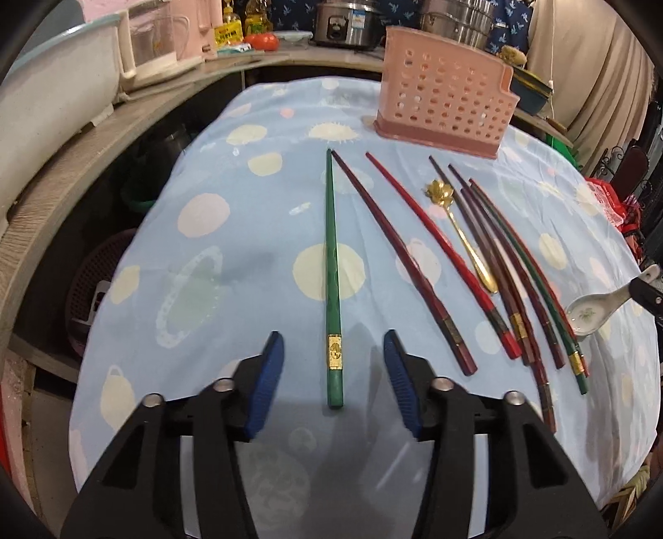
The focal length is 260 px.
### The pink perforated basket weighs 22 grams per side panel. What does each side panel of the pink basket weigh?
Each side panel weighs 22 grams.

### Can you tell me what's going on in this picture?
A black gripper with blue-tipped fingers is poised over a table covered in a pale blue patterned cloth, where chopsticks, spoons and a pink basket are laid out.

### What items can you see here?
I can see green, red and dark chopsticks, a gold spoon, a pale spoon with a dark handle, a pink perforated basket, a patterned blue cloth, metal pots and a beige curtain.

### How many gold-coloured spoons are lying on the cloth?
Just one

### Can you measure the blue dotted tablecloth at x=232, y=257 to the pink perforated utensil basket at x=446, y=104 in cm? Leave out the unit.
29.1

